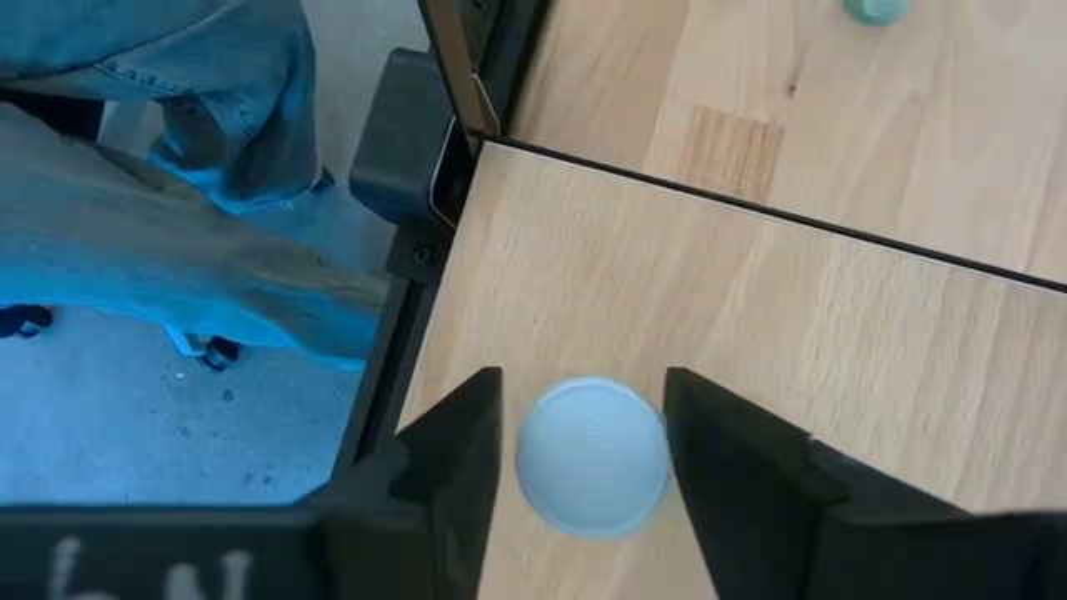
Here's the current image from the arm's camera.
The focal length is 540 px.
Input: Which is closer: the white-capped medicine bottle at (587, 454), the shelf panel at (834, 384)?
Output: The white-capped medicine bottle.
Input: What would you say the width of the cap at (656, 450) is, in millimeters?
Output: 25mm.
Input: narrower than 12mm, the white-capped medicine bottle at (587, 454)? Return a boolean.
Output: False
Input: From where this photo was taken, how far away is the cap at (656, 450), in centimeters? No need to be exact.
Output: 9cm.
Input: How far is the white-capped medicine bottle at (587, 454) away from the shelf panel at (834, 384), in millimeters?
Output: 97mm.
